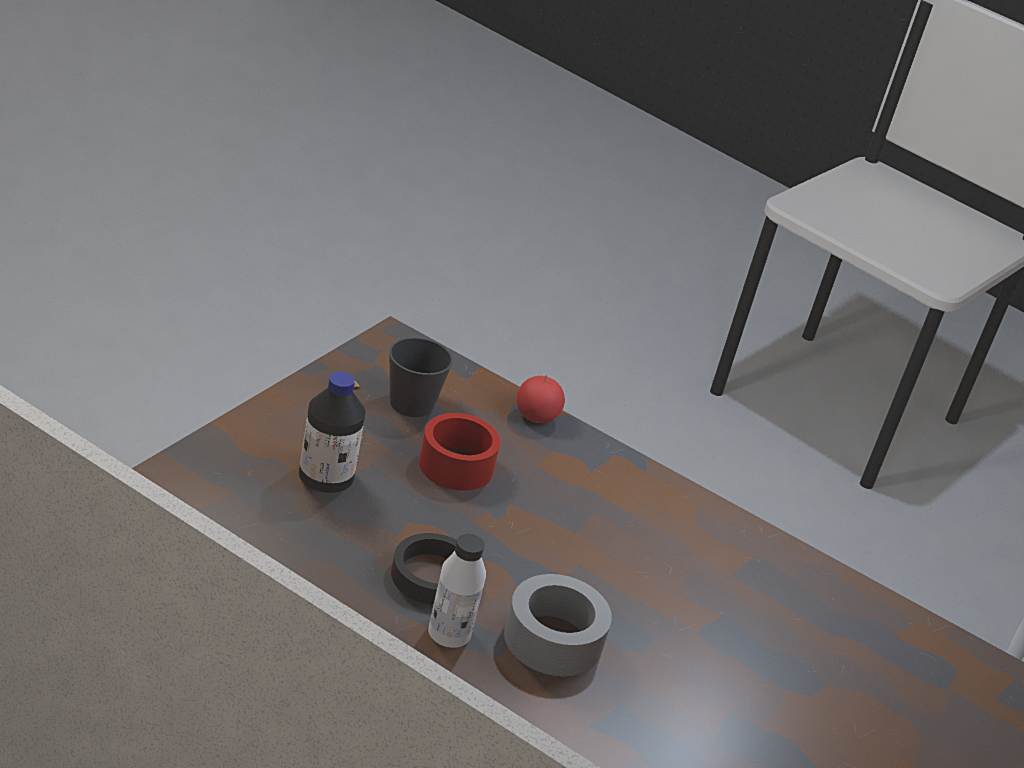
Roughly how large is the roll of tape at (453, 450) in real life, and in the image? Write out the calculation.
Actual size ≈ 9.3 cm
Edges: (422, 444), (496, 459)
Size in pixels = √((496 − 422)² + (459 − 444)²) = 76 px
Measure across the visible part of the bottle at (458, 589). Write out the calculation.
Actual size ≈ 4.7 cm
Edges: (438, 585), (480, 595)
Size in pixels = √((480 − 438)² + (595 − 585)²) = 43 px
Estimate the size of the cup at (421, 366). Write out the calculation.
Actual size ≈ 10.5 cm
Edges: (421, 338), (421, 416)
Size in pixels = 416 − 338 = 78 px
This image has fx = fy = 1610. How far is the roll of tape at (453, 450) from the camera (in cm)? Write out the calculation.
Depth = focal length × actual size / size in pixels = 1610 × 9.3 / 76 = 197.0 cm
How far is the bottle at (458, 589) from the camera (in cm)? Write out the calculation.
Depth = focal length × actual size / size in pixels = 1610 × 4.7 / 43 = 176.0 cm
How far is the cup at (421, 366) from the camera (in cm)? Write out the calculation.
Depth = focal length × actual size / size in pixels = 1610 × 10.5 / 78 = 216.7 cm
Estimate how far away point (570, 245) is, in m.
3.838
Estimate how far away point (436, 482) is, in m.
2.000
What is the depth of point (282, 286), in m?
3.446
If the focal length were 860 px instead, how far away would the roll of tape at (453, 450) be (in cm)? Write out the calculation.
Depth = focal length × actual size / size in pixels = 860 × 9.3 / 76 = 105.2 cm
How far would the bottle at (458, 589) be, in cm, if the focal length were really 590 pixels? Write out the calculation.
Depth = focal length × actual size / size in pixels = 590 × 4.7 / 43 = 64.5 cm
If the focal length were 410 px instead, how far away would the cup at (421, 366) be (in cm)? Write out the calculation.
Depth = focal length × actual size / size in pixels = 410 × 10.5 / 78 = 55.2 cm
